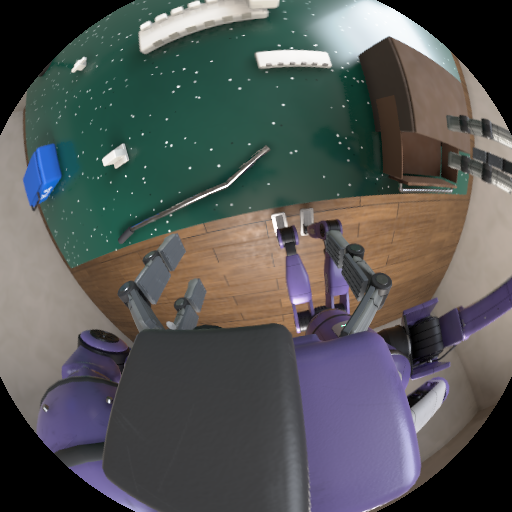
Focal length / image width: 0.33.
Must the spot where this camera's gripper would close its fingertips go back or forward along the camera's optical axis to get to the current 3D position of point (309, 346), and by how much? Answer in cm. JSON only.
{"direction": "back", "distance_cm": 11.3}

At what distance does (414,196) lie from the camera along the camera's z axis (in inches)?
39.85

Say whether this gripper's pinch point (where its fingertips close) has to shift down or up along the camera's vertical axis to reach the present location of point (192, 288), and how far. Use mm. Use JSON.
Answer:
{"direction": "down", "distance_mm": 34}

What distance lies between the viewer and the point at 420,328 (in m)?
0.246

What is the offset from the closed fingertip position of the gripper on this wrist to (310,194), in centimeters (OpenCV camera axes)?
(12.5, -13.9, 20.8)

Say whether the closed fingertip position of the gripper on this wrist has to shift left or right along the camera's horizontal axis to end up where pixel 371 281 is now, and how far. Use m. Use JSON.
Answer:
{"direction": "right", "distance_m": 0.068}

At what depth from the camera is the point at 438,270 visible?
1554 millimetres

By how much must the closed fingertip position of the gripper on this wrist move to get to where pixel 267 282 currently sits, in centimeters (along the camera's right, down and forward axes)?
(10.3, 24.2, 137.3)

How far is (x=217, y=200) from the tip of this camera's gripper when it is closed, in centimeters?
26.4

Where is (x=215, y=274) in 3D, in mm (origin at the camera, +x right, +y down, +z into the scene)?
(-357, 163, 1470)

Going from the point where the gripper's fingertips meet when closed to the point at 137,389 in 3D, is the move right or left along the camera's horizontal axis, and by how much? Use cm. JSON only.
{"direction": "left", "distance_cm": 2.0}

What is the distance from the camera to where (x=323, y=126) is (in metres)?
0.271

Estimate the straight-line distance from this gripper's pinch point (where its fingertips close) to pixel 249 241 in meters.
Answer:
1.140

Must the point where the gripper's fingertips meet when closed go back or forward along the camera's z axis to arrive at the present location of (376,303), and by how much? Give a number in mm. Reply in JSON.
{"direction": "back", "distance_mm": 77}

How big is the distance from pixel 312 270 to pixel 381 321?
1930 mm

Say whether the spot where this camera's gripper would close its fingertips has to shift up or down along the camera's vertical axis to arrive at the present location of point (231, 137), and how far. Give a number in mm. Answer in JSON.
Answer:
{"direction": "up", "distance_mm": 242}

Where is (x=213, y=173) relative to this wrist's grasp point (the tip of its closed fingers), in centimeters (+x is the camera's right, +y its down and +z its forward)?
(-9.4, -17.7, 18.0)

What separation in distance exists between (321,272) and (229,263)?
825mm

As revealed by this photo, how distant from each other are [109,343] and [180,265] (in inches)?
52.20

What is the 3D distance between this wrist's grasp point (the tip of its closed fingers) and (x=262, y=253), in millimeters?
1198
